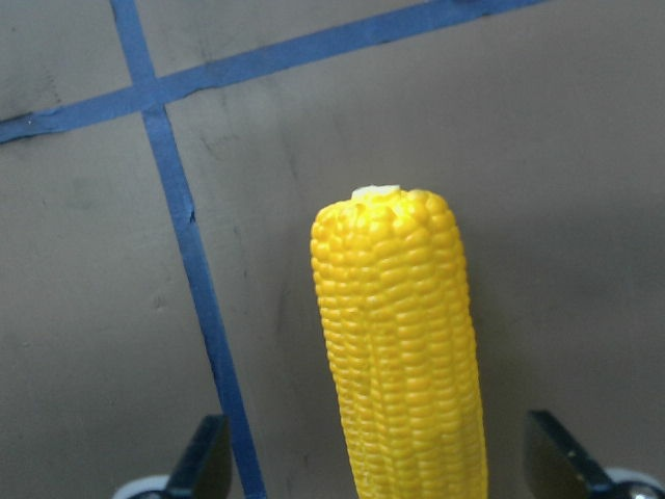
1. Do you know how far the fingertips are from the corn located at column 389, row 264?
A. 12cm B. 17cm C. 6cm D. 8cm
C
